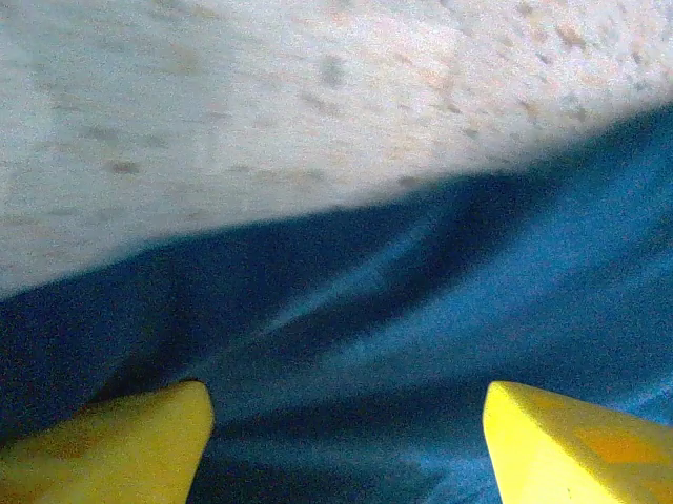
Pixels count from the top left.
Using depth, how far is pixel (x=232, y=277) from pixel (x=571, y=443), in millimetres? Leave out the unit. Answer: 67
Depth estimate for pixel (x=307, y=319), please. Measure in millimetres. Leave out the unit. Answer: 100
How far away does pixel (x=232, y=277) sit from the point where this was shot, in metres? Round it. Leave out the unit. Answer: 0.09
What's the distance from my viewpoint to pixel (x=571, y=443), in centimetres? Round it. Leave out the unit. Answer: 6
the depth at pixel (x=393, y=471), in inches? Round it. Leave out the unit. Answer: 5
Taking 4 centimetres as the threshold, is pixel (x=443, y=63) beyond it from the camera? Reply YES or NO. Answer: YES
